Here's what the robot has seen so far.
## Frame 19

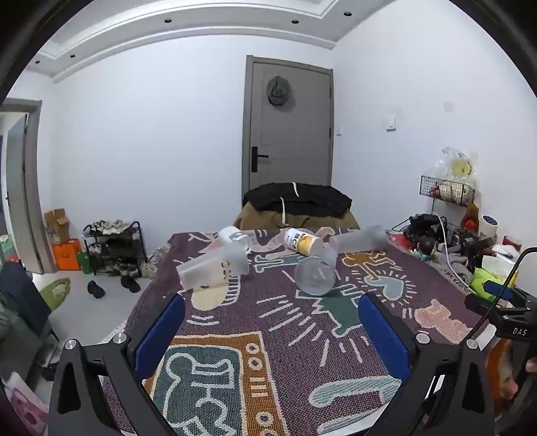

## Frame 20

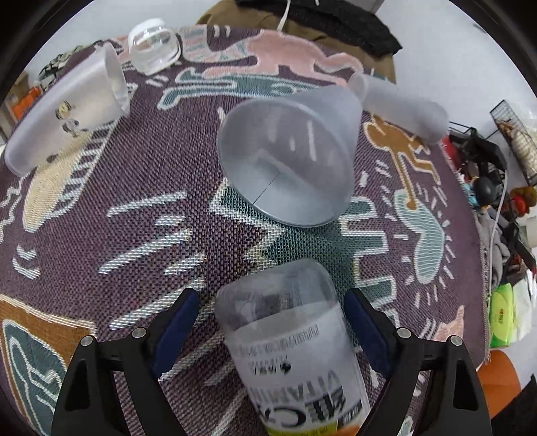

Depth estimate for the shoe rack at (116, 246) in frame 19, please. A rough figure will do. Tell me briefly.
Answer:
61 inches or so.
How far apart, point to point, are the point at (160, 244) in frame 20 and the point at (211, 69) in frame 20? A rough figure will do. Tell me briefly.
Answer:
Close to 9 inches.
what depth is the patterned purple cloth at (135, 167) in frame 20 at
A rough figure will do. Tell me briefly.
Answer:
Looks like 5 inches.
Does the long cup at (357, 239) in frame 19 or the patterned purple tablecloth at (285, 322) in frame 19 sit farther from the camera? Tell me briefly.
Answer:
It would be the long cup.
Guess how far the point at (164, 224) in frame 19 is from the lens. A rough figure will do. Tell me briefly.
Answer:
Estimated at 70 inches.
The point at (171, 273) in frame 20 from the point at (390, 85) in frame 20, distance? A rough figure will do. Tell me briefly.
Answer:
Around 14 inches, point to point.
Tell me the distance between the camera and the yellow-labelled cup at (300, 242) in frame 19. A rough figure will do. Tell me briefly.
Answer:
About 23 inches from the camera.
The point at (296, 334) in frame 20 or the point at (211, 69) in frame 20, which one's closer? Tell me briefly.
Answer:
The point at (296, 334) in frame 20 is closer.
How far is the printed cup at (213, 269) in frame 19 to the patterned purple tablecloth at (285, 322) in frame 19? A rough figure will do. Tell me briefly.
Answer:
Just about 7 inches.
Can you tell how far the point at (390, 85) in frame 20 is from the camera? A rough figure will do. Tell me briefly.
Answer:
Depth: 8 inches.
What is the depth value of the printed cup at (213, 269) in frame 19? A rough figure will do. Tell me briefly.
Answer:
Roughly 17 inches from the viewpoint.
